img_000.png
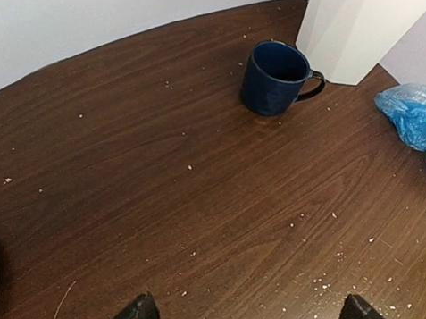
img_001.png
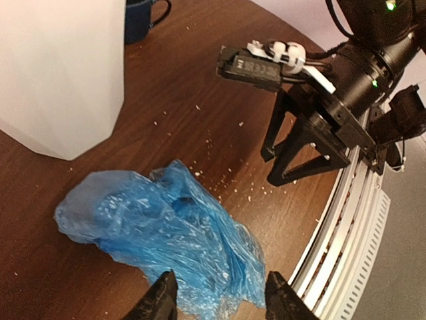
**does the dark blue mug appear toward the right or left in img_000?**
right

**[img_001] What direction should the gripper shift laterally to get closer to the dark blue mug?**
left

